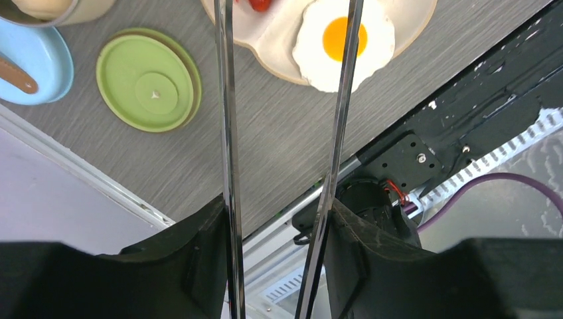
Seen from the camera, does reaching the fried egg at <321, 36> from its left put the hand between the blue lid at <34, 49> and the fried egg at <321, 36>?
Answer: Yes
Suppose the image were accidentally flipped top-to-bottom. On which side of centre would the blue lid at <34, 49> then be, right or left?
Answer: Left
